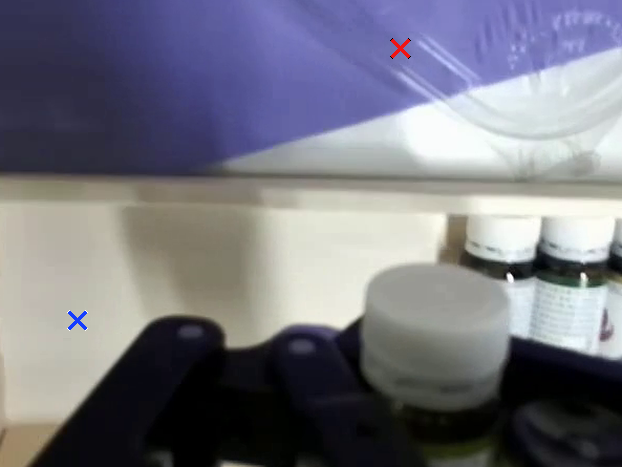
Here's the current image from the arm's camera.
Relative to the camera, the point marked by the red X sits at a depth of 23.7 centimetres.
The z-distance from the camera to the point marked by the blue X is 24.3 centimetres.
